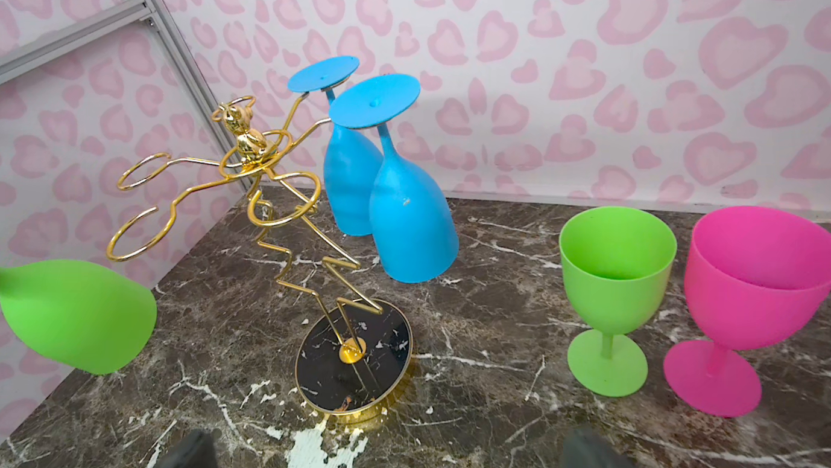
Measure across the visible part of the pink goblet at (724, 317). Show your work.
Actual size ≈ 18.3 cm
Endpoints: (676, 392), (791, 214)
Size in pixels = sqrt((791 - 676)^2 + (392 - 214)^2) = 212 px
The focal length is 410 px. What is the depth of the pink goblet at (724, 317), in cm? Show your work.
Distance = focal length * actual size / size in pixels = 410 * 18.3 / 212 = 35.4 cm
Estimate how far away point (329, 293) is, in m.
0.626
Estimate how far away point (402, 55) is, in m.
0.635
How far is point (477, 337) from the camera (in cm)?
49.5
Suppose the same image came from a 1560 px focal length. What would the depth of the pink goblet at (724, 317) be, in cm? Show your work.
Distance = focal length * actual size / size in pixels = 1560 * 18.3 / 212 = 134.7 cm
